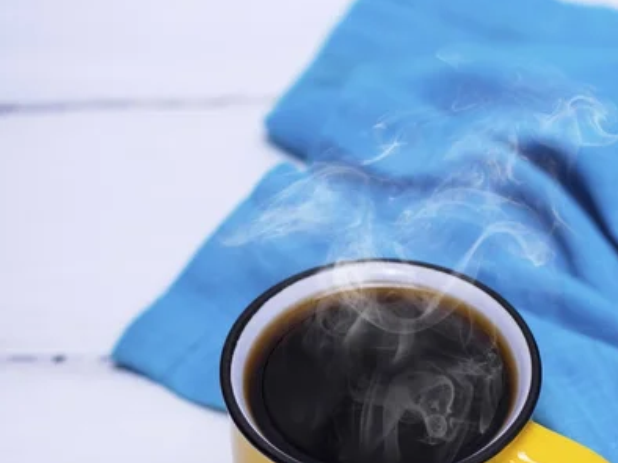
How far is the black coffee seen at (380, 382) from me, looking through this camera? 58.8 centimeters
